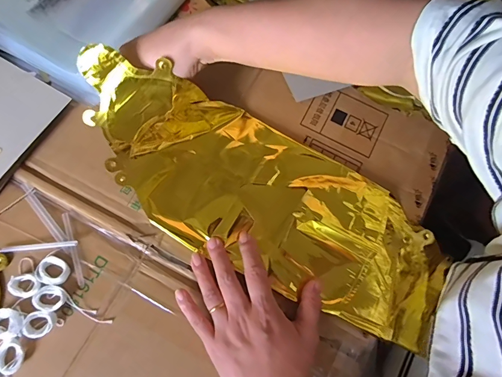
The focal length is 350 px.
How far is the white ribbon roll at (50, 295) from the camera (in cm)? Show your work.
Edges: (31, 298), (66, 298)
Physical size ≈ 3.4 cm
Size in pixels = 66 - 31 = 35 px
Distance = focal length × physical size / size in pixels = 350 × 3.4 / 35 = 34.0 cm
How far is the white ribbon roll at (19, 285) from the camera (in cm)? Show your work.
Edges: (6, 285), (40, 285)
Physical size ≈ 3.4 cm
Size in pixels = 40 - 6 = 34 px
Distance = focal length × physical size / size in pixels = 350 × 3.4 / 34 = 35.0 cm
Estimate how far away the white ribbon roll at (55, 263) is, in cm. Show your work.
Edges: (35, 270), (71, 270)
Physical size ≈ 3.6 cm
Size in pixels = 71 - 35 = 36 px
Distance = focal length × physical size / size in pixels = 350 × 3.6 / 36 = 35.0 cm
